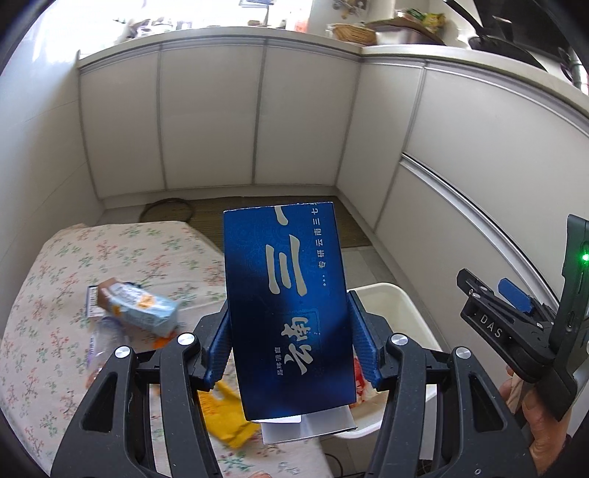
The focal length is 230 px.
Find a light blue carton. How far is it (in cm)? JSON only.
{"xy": [140, 309], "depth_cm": 22.8}
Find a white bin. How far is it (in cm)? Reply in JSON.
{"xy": [398, 305], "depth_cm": 37.1}
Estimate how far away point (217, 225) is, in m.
0.86
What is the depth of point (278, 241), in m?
0.10
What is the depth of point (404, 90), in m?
0.53
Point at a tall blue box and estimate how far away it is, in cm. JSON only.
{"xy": [291, 309], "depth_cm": 9.6}
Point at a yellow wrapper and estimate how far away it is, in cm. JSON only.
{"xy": [225, 416], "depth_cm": 18.4}
